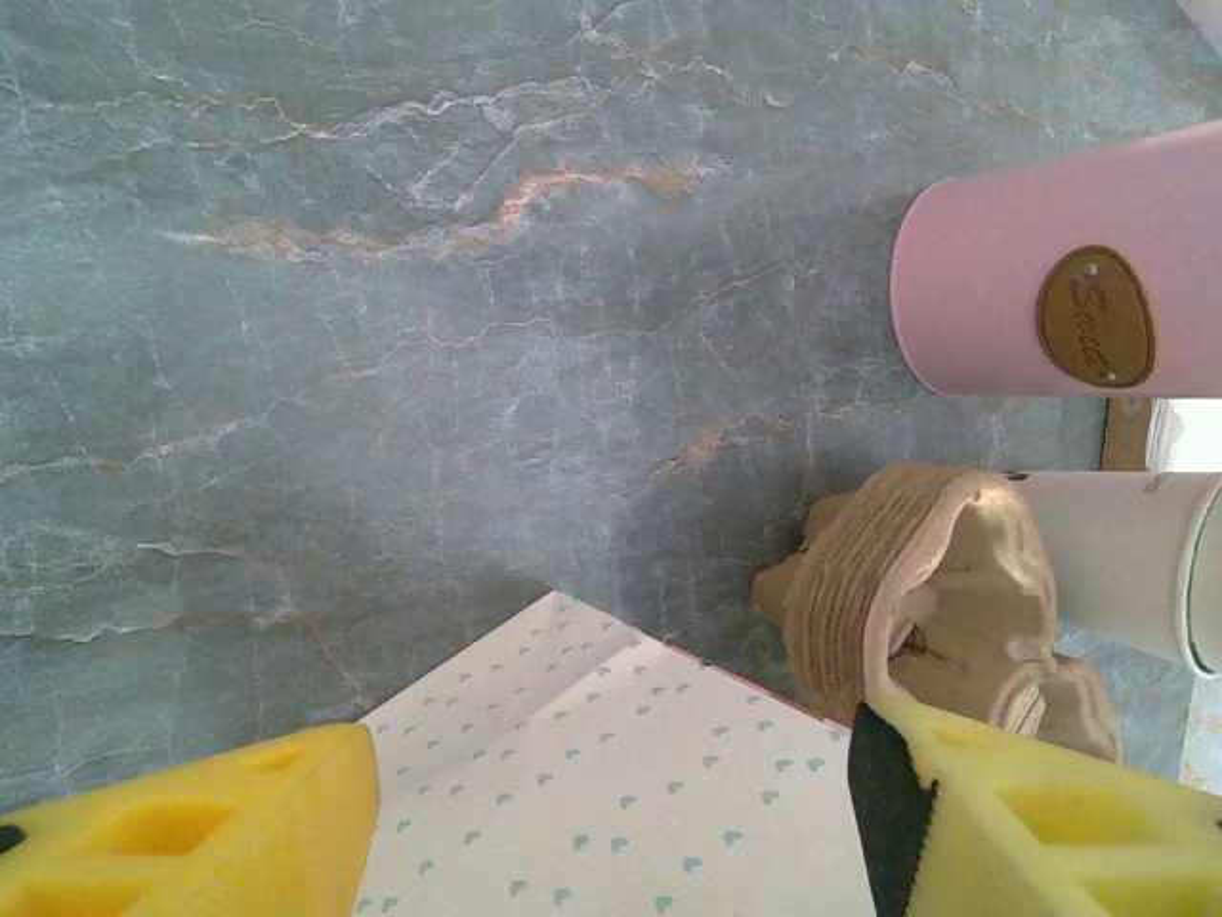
Operator: Which way should the camera turn, left or right, for the pink cup to leave the frame before whatever is at the centre of the current view does?
Options: right | left
Robot: left
Operator: If every pixel's y were replaced by height minus y, which side would the pink cup land on, right or left?
Options: left | right
Robot: right
